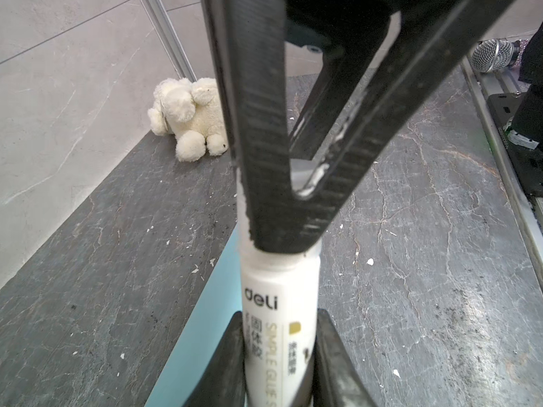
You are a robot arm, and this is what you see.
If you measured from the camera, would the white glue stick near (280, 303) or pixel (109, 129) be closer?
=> white glue stick near (280, 303)
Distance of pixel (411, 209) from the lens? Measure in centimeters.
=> 29.6
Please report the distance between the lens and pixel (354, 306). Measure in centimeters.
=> 24.8
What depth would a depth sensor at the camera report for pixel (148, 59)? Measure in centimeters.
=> 64.3
